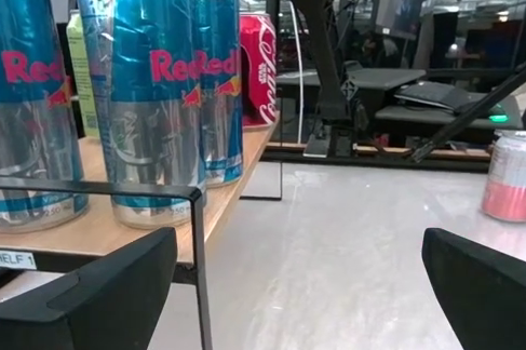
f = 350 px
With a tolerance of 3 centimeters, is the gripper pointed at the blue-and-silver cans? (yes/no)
no
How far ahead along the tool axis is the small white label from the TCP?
about 4.3 centimeters
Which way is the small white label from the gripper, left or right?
left
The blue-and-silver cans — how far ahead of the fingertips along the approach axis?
about 6.1 centimeters
